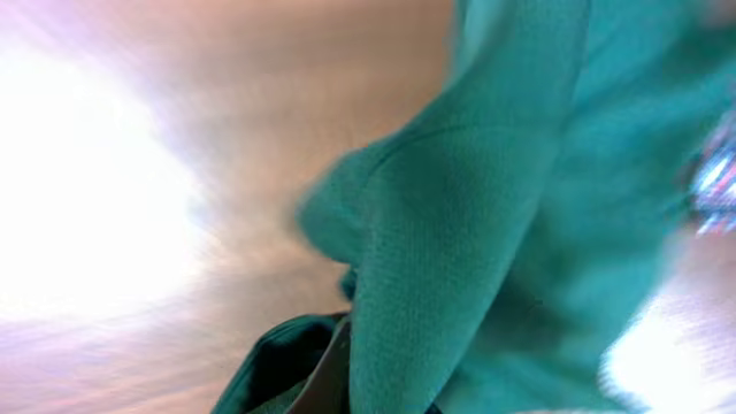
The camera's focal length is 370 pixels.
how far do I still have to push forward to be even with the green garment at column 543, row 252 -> 22.5cm
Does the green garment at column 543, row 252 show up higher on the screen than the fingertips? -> yes
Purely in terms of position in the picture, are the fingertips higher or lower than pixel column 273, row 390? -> higher
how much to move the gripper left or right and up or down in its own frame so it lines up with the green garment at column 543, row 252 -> right 16.4cm, down 11.9cm
